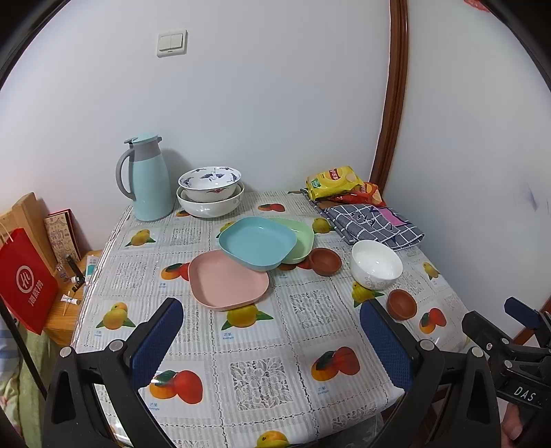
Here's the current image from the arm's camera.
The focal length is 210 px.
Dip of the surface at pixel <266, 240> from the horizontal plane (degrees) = 7
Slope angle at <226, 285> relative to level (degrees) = 3
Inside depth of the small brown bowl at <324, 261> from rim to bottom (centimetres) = 2
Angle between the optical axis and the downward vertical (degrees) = 57
